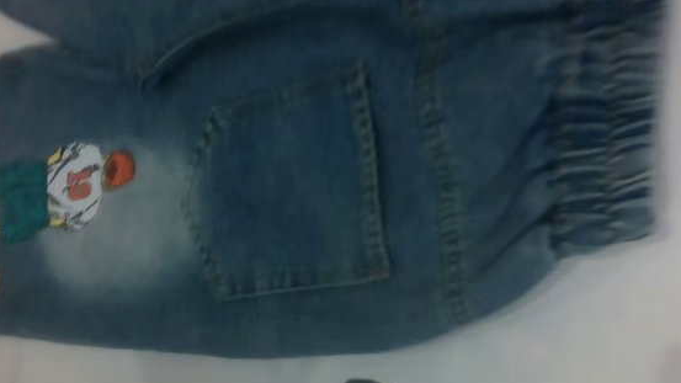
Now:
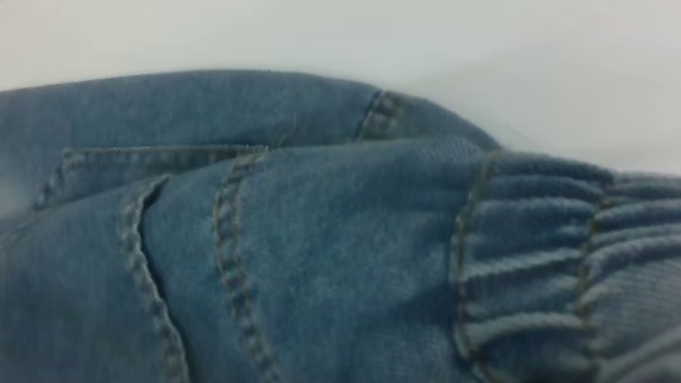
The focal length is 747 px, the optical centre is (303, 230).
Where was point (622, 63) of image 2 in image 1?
out of view
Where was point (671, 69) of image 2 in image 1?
out of view
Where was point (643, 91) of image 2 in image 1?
out of view
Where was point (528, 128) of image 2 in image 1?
out of view
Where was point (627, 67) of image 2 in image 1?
out of view
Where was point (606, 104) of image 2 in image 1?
out of view
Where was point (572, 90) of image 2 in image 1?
out of view
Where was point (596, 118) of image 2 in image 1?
out of view
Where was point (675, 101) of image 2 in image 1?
out of view
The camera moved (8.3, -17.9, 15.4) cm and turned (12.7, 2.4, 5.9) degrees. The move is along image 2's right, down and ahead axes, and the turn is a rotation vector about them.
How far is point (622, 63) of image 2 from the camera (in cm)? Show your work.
Match in image 1: out of view, so can't triangulate
Depth ≈ 19.8 cm
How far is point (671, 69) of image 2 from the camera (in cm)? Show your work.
Match in image 1: out of view, so can't triangulate
Depth ≈ 19.1 cm
